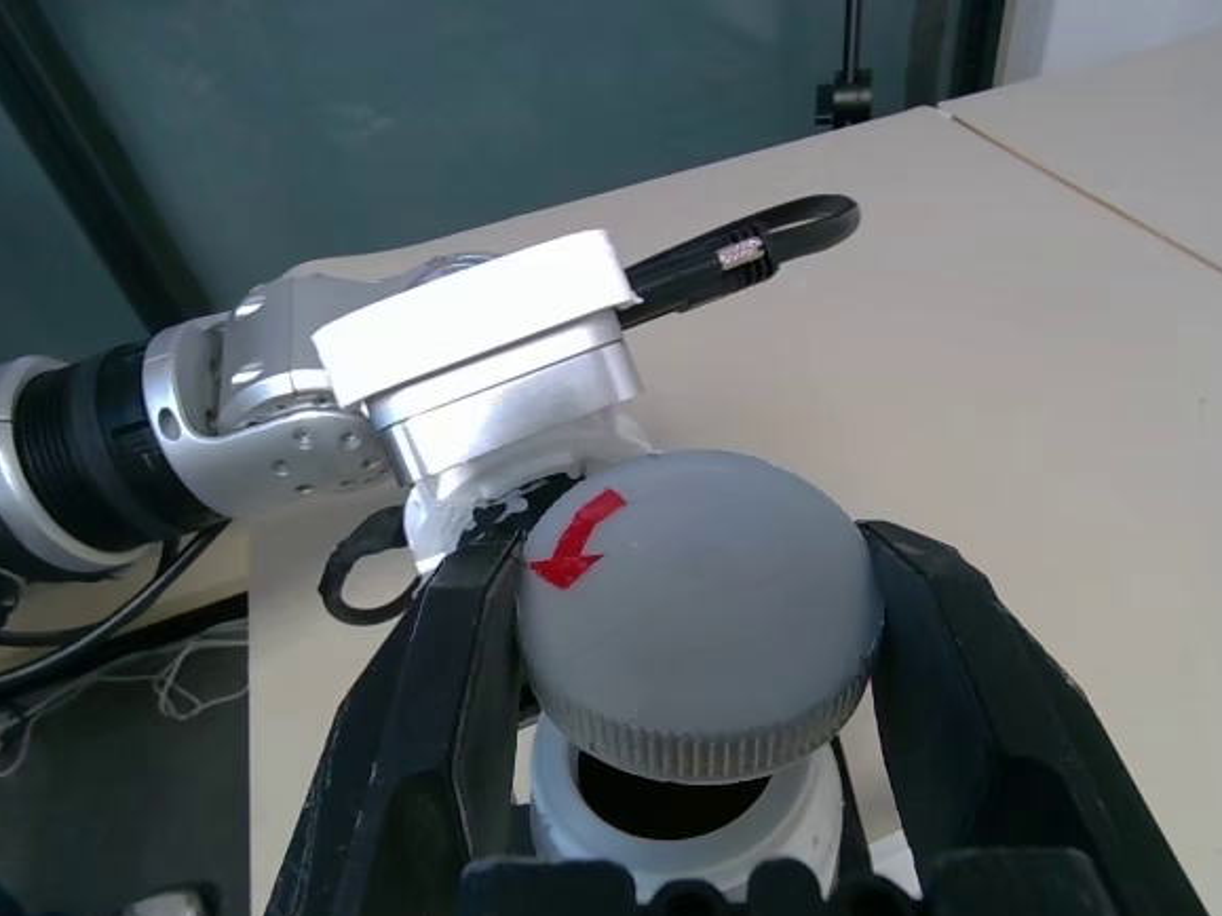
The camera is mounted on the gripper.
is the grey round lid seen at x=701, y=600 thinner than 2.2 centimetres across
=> No
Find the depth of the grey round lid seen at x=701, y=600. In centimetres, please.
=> 11.3 centimetres
